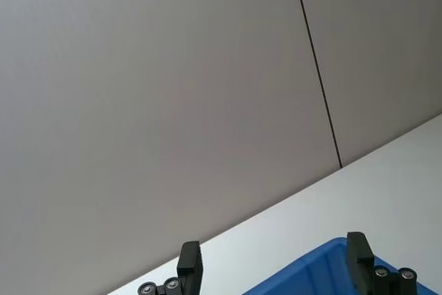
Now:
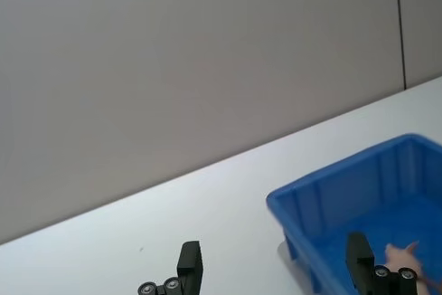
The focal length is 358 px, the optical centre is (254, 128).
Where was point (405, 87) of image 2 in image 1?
[340, 165]
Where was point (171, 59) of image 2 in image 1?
[92, 171]
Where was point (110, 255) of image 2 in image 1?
out of view
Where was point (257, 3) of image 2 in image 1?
[181, 104]
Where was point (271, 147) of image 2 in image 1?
[209, 248]
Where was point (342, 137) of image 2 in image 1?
[281, 231]
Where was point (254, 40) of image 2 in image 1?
[181, 140]
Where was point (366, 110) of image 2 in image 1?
[305, 195]
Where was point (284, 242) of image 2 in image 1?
out of view
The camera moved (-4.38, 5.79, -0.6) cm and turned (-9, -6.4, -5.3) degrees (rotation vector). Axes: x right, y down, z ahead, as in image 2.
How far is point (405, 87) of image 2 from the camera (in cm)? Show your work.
Match in image 1: (340, 165)
Lens distortion: small
Corrected for the turn = (340, 165) rotated by (9, 6.4, 5.3) degrees = (382, 119)
Shift in y = 119 - 87 = 32 px
Pixels from centre = 119 - 128 = -9 px
Depth = (focal length * move down - pixels from centre * move ahead) / shift = (358 * 5.79 - (-9) * (-0.6)) / 32 = (2072.82 - 5.4) / 32 = 2067.42 / 32 = 64.6 cm
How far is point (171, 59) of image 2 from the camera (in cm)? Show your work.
Match in image 1: (92, 171)
Lens distortion: small
Corrected for the turn = (92, 171) rotated by (9, 6.4, 5.3) degrees = (138, 101)
Shift in y = 101 - 59 = 42 px
Pixels from centre = 101 - 128 = -27 px
Depth = (focal length * move down - pixels from centre * move ahead) / shift = (358 * 5.79 - (-27) * (-0.6)) / 42 = (2072.82 - 16.2) / 42 = 2056.62 / 42 = 49.0 cm
